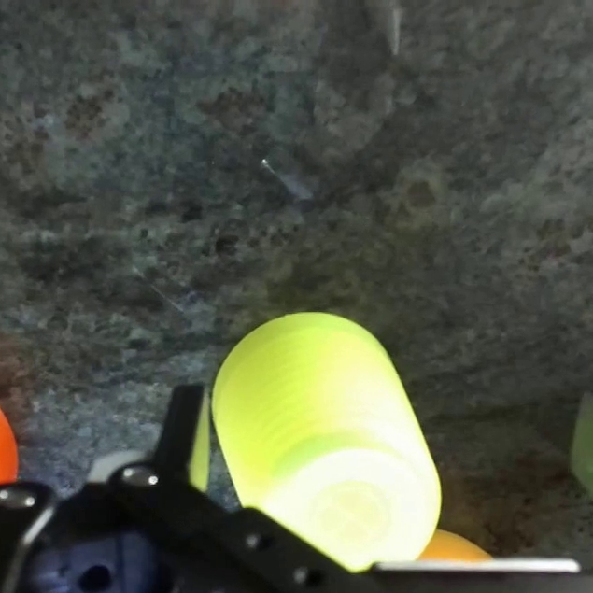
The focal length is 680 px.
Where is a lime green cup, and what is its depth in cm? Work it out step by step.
Pixel: (315, 418)
Endpoints: (232, 480), (414, 413)
Apparent span = √((414 − 232)² + (480 − 413)²) = 194 px
Physical span ≈ 6.1 cm
Distance from the camera = focal length × physical span ÷ apparent span = 680 × 6.1 ÷ 194 = 21.4 cm
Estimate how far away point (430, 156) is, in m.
0.251
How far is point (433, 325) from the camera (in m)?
0.272
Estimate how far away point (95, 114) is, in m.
0.235
